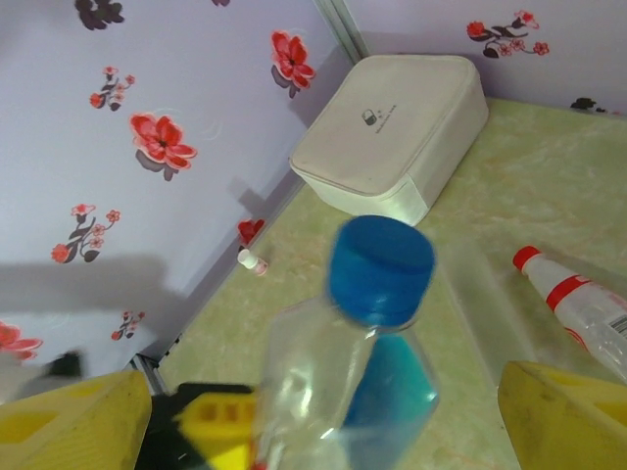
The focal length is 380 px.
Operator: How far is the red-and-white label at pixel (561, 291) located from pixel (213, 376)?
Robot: 50.4 centimetres.
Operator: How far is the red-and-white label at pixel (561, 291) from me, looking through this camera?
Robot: 37.9 centimetres.
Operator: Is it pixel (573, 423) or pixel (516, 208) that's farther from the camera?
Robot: Pixel (516, 208).
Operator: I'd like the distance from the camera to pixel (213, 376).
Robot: 61.3 centimetres.
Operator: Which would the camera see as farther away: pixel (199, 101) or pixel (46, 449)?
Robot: Pixel (199, 101).
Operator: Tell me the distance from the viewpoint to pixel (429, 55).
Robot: 63.2 centimetres.
